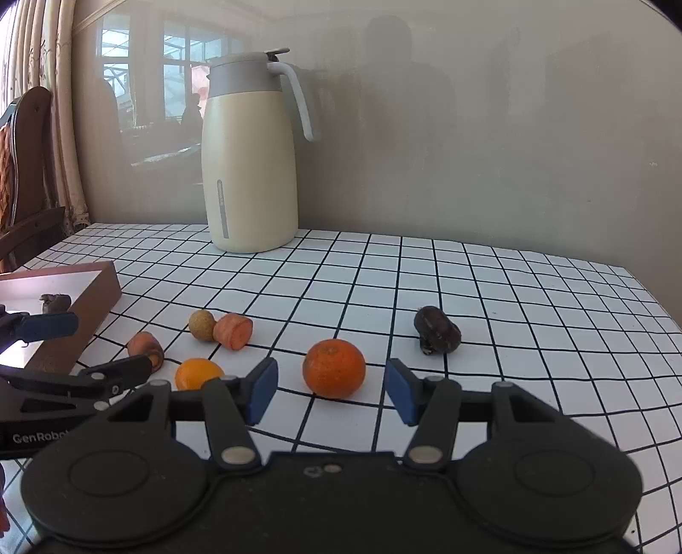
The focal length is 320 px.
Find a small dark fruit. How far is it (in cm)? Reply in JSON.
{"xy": [439, 335], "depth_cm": 22.5}
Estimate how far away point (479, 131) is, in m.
0.39
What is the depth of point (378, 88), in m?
0.39
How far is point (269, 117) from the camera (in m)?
0.34
